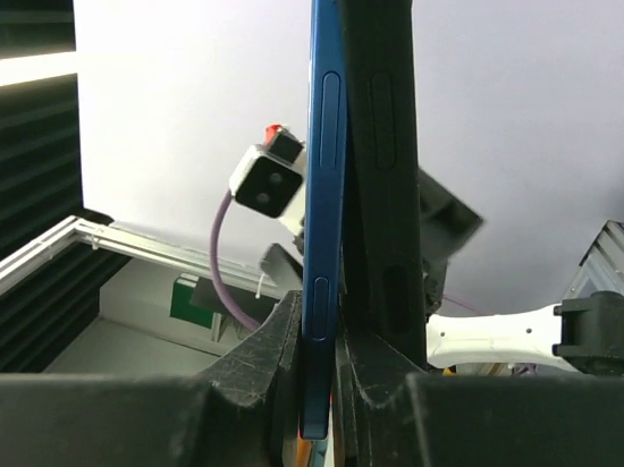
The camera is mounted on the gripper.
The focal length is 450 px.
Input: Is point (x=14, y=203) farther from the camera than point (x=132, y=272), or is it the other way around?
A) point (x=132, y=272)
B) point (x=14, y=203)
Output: A
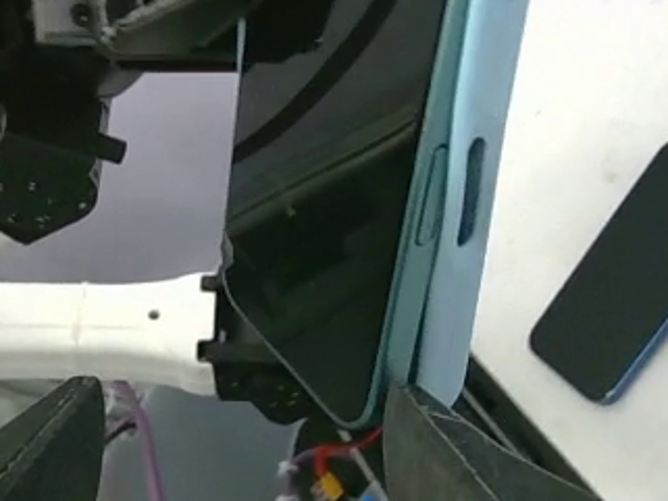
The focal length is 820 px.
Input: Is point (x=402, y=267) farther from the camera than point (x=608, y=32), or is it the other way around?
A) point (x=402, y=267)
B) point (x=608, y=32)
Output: B
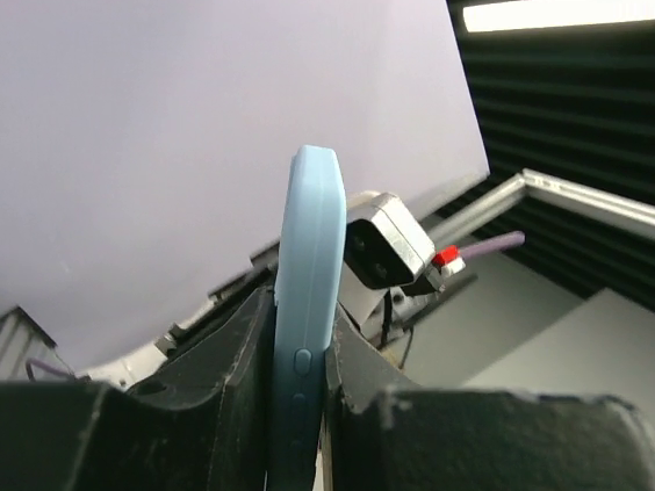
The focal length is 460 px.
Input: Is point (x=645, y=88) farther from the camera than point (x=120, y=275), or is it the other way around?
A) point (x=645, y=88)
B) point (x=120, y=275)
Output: A
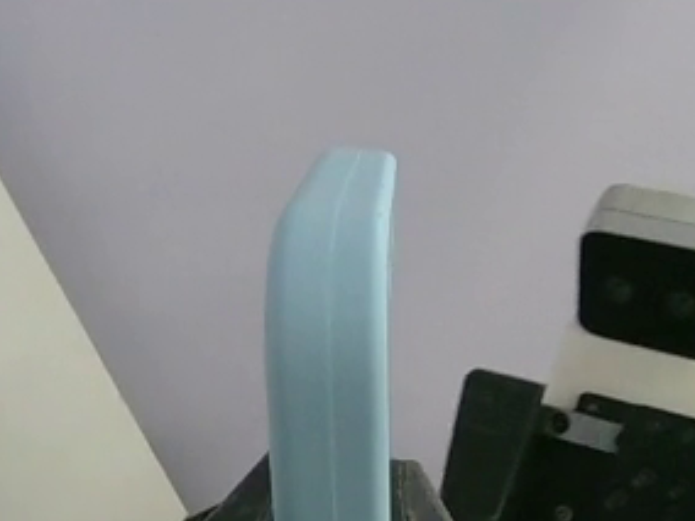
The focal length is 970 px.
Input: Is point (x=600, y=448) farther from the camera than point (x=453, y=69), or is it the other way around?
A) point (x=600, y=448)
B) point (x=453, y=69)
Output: B
